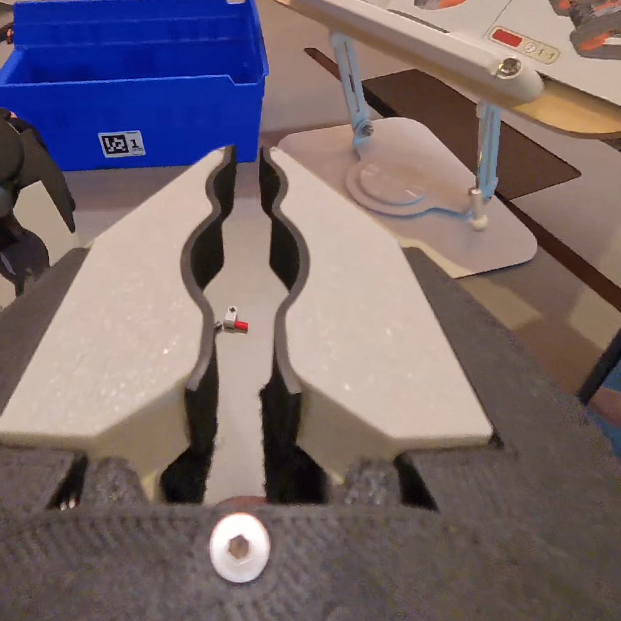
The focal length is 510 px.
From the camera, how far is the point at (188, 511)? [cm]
5.7
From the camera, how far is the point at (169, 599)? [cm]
5.2
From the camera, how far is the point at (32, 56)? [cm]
52.6
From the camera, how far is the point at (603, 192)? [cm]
49.5
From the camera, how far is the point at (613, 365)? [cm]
30.7
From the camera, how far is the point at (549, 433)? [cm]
7.4
